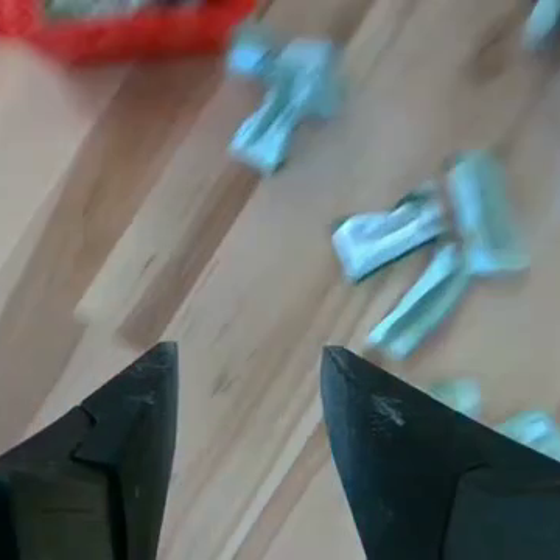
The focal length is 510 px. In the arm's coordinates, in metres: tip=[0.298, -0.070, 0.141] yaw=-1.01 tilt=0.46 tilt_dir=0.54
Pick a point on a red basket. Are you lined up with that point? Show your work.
Red basket: pixel (167, 31)
Where the gripper would land: (229, 354)
Offset right in the picture ≈ -0.030 m
Offset up in the picture ≈ 0.146 m
Picture right, in the arm's axes = (cos(yaw), sin(yaw)) = (cos(-1.01), sin(-1.01)) = (0.532, -0.847)
Picture up, in the arm's axes = (-sin(yaw), cos(yaw)) = (0.847, 0.532)
Move = offset right × picture right + offset up × picture up = -0.030 × (0.532, -0.847) + 0.146 × (0.847, 0.532) = (0.108, 0.103) m
Goal = tip + move = (0.298, -0.070) + (0.108, 0.103) = (0.406, 0.033) m
Length of the move = √(0.108² + 0.103²) = 0.149 m
Lined up (within 0.02 m)? 0.149 ≥ 0.02, so no
